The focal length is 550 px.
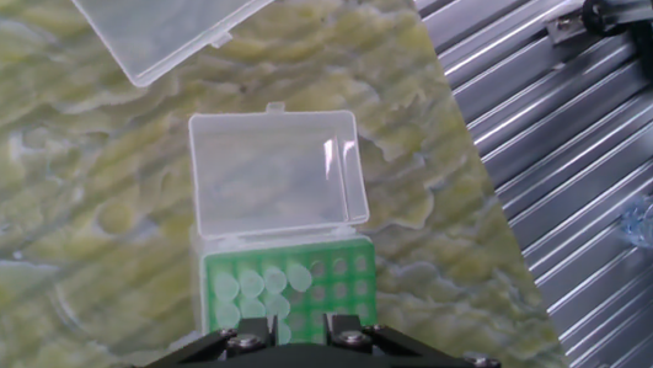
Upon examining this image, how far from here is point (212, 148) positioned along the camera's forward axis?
490 millimetres

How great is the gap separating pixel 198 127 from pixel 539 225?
0.407m

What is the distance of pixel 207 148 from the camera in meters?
0.489

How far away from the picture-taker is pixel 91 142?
17.95 inches

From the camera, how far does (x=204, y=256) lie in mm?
374

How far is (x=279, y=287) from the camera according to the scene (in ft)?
1.235

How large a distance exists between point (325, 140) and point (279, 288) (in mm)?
144

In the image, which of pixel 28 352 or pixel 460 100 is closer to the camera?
pixel 28 352

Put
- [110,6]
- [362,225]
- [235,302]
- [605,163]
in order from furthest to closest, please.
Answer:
[605,163] > [362,225] > [110,6] > [235,302]

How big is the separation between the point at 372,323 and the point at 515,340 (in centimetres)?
29.2

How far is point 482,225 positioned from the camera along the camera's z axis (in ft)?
1.963

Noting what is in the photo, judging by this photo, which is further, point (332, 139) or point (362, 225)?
point (362, 225)

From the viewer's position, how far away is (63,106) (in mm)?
445

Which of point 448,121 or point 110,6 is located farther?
point 448,121

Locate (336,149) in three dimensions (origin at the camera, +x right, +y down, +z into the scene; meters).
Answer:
(0.008, -0.029, 0.468)

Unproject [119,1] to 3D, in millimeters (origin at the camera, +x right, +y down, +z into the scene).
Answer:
(-169, -149, 448)

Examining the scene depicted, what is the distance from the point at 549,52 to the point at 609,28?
0.196ft

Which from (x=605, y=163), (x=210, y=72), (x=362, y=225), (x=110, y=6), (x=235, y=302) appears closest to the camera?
(x=235, y=302)

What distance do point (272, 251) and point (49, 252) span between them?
0.668 feet

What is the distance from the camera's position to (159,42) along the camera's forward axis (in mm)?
463

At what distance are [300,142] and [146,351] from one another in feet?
0.761

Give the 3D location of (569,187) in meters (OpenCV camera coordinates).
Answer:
(0.273, 0.004, 0.635)

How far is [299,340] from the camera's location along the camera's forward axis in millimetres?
392
